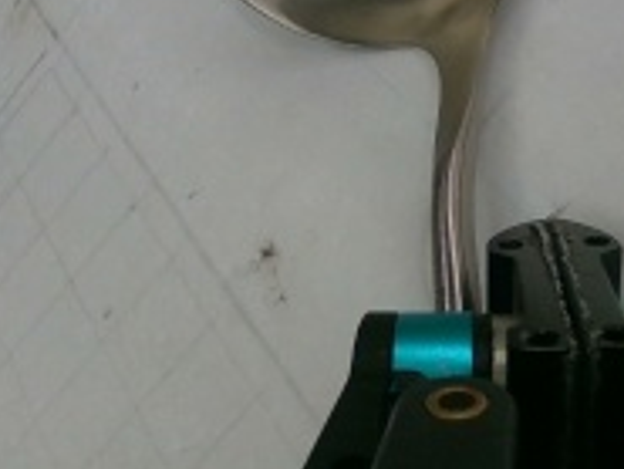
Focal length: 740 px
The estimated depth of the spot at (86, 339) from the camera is 0.171 meters.
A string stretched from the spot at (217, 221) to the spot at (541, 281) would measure 0.087 meters.
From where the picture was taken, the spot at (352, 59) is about 0.146 meters away.
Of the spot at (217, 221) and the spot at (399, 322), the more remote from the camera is the spot at (217, 221).
